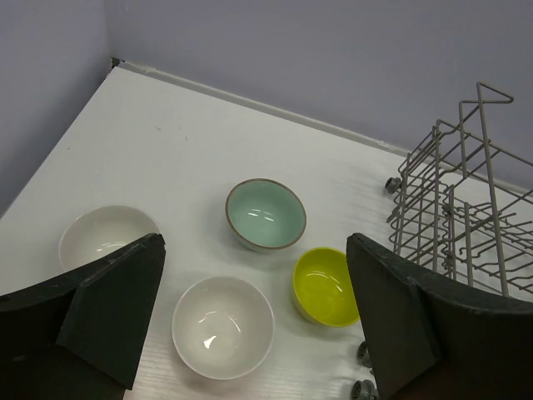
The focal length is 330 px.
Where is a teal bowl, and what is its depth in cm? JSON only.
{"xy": [265, 212], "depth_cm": 51.3}
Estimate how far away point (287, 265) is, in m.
0.500
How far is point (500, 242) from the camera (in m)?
0.307
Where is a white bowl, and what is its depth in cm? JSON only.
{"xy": [222, 320], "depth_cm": 42.8}
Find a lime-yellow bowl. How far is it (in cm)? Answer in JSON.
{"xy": [325, 299], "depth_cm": 47.7}
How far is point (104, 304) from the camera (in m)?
0.096
